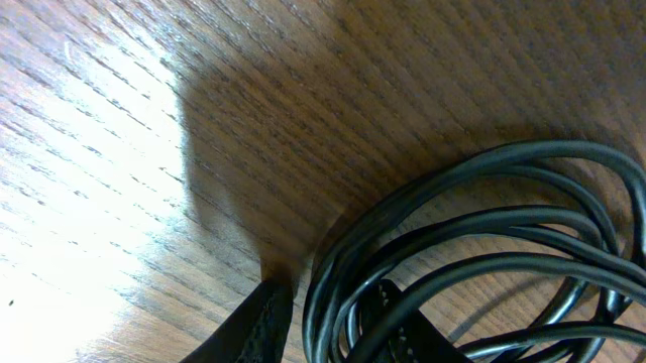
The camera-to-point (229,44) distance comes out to 2.5 inches.
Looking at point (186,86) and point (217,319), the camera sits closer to point (186,86).
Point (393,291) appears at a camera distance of 3.3 inches.
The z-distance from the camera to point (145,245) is 3.3 inches.
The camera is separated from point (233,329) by 2.5 inches.
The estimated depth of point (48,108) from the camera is 2.5 inches.
